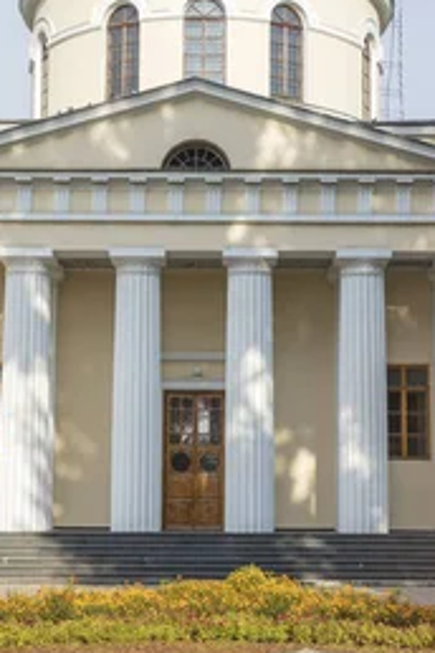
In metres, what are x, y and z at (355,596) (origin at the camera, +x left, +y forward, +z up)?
(-1.81, 17.60, -3.54)

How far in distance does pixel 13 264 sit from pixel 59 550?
5.99 meters

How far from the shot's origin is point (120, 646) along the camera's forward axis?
14580mm

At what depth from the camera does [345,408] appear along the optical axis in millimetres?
26995

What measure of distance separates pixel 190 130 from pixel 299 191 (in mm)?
2747

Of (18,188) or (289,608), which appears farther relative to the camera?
(18,188)

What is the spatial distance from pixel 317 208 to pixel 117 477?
6776 mm

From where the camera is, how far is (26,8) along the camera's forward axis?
35.9m

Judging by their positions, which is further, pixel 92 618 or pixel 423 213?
pixel 423 213

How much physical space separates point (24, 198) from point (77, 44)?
793 centimetres

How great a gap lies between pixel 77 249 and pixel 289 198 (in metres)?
4.46

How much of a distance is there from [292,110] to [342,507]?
27.0 ft

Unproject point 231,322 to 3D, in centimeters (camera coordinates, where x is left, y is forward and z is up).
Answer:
(-28, 2709, 8)

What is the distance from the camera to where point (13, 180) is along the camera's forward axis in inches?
1074

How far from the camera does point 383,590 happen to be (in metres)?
22.4

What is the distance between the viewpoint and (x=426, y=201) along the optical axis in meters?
27.5

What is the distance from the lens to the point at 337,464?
27.6 metres

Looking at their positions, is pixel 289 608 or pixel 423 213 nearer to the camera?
pixel 289 608

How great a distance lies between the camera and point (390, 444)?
29.3 m

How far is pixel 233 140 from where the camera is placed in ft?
92.2

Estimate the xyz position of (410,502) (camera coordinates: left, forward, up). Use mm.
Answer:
(-4183, 28968, -3801)
